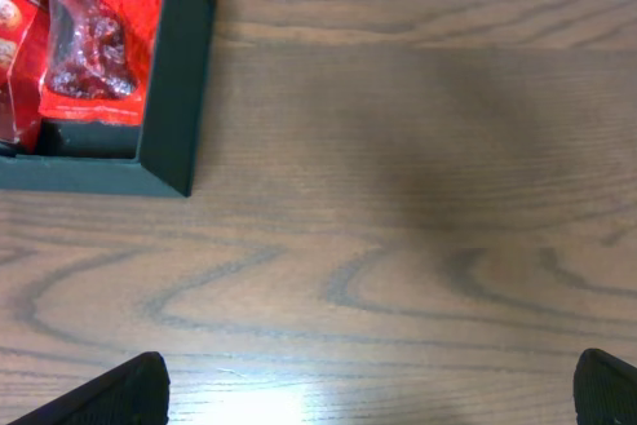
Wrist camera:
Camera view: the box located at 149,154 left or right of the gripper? left
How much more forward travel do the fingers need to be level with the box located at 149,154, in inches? approximately 7 in
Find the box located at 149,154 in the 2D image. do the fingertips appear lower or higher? lower
